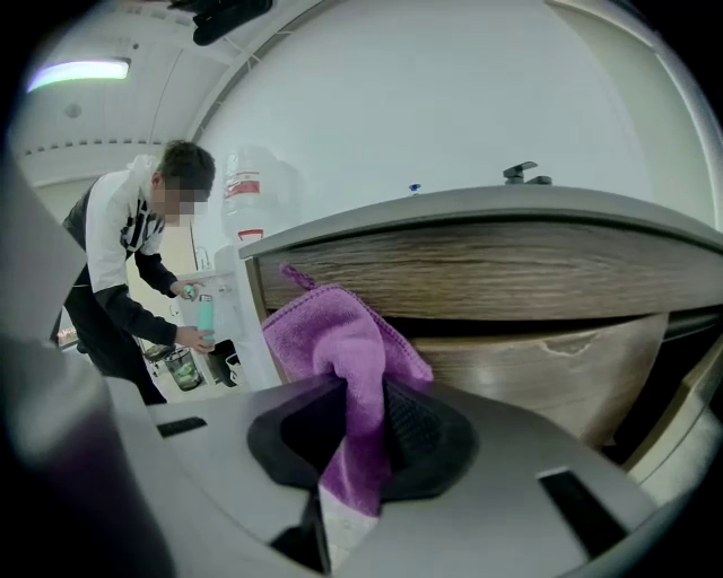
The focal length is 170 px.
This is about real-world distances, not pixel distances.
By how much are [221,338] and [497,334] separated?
1574mm

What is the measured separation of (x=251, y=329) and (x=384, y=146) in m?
0.865

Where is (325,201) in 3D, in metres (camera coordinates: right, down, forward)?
(-0.155, -0.365, 0.654)

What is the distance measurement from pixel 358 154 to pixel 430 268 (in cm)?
67.7

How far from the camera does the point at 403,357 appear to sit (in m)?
0.101

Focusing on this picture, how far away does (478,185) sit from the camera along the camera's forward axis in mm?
406

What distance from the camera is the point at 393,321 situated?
112 mm

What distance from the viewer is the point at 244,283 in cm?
59.5

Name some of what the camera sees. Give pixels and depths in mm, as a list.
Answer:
- purple cloth (343, 359): 96 mm

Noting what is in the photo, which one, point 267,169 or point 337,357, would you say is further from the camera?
point 267,169

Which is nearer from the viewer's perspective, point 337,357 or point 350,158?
point 337,357

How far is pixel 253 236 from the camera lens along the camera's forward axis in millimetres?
659

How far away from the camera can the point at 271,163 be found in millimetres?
668

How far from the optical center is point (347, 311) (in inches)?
4.25

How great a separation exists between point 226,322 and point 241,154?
0.818 m

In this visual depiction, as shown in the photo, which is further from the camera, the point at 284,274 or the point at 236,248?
the point at 236,248

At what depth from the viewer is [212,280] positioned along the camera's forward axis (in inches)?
39.15

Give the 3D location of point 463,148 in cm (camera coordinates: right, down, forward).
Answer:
(30.8, -43.4, 39.1)
